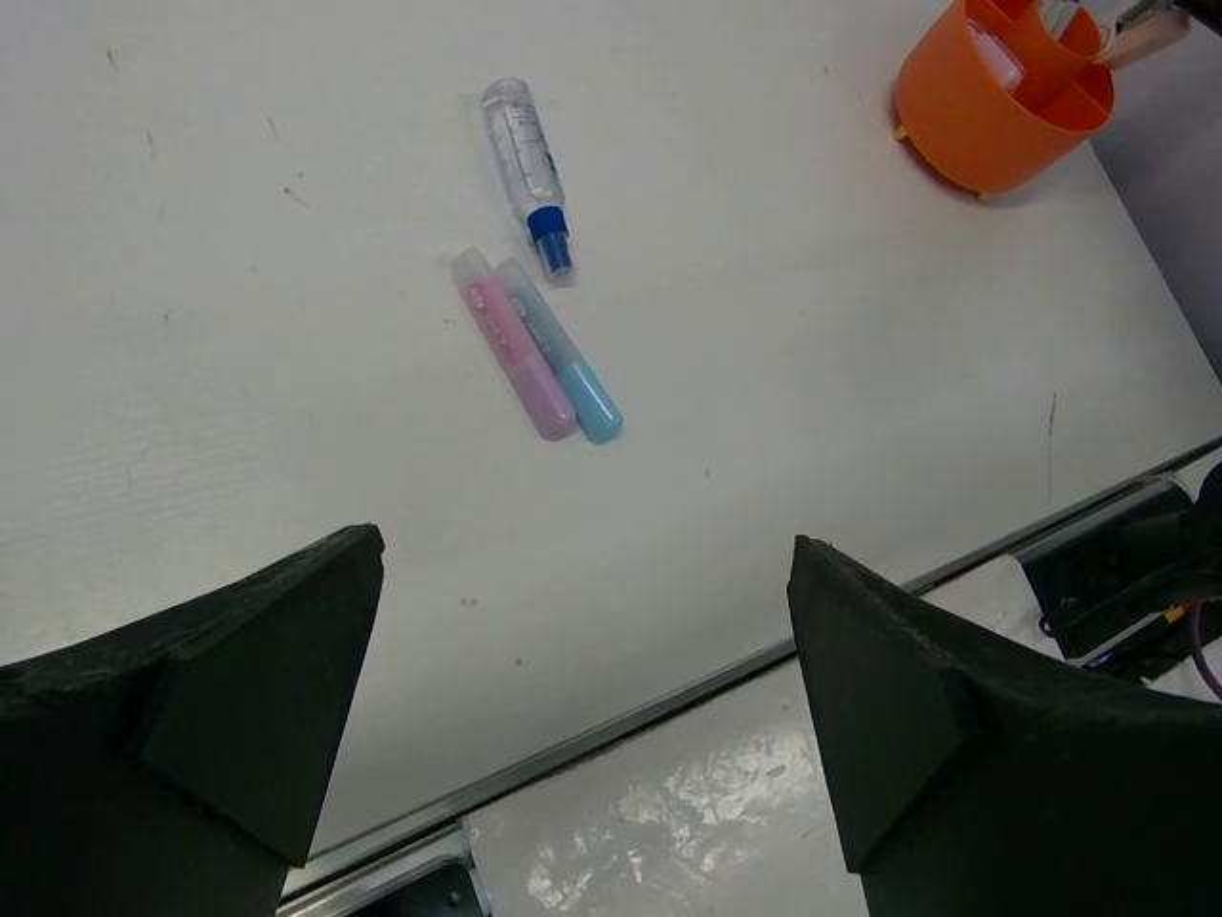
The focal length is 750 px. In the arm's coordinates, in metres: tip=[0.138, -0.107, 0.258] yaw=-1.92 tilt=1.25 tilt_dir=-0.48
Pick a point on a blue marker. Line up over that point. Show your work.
Blue marker: at (568, 356)
Where the gripper would land: (417, 657)
Offset right in the image: about 0.068 m
Offset up in the image: about 0.168 m
Image right, in the arm's axes = (cos(yaw), sin(yaw)) = (cos(-1.92), sin(-1.92)) = (-0.342, -0.940)
Image up, in the arm's axes = (-sin(yaw), cos(yaw)) = (0.940, -0.342)
Move = offset right * image right + offset up * image up = 0.068 * (-0.342, -0.940) + 0.168 * (0.940, -0.342) = (0.135, -0.121) m
Goal = tip + move = (0.138, -0.107) + (0.135, -0.121) = (0.273, -0.228) m
Distance to move = sqrt(0.135^2 + (-0.121)^2) = 0.181 m
Lined up already (within 0.02 m)? 0.181 >= 0.02, so no
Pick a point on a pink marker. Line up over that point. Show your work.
Pink marker: at (512, 344)
Where the gripper would land: (417, 657)
Offset right in the image: about 0.035 m
Offset up in the image: about 0.170 m
Image right, in the arm's axes = (cos(yaw), sin(yaw)) = (cos(-1.92), sin(-1.92)) = (-0.342, -0.940)
Image up, in the arm's axes = (-sin(yaw), cos(yaw)) = (0.940, -0.342)
Move = offset right * image right + offset up * image up = 0.035 * (-0.342, -0.940) + 0.170 * (0.940, -0.342) = (0.148, -0.091) m
Goal = tip + move = (0.138, -0.107) + (0.148, -0.091) = (0.286, -0.198) m
Distance to move = sqrt(0.148^2 + (-0.091)^2) = 0.174 m
Lined up already (within 0.02 m)? 0.174 >= 0.02, so no
